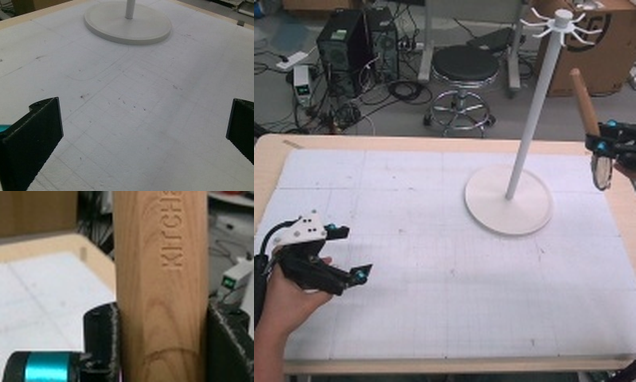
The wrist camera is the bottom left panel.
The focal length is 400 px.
[request] What is the depth value of pixel column 225, row 282? In centimeters, please. Tell me briefly.
[reply] Estimated at 186 centimeters.
[request] Which is at less depth: pixel column 209, row 211 or pixel column 20, row 239? Answer in a sentence.
[reply] Pixel column 20, row 239 is the nearer one.
[request] Estimate the camera's range to pixel column 242, row 253. In centimeters, please. Answer in a sentence.
[reply] It's roughly 244 centimeters from the lens.
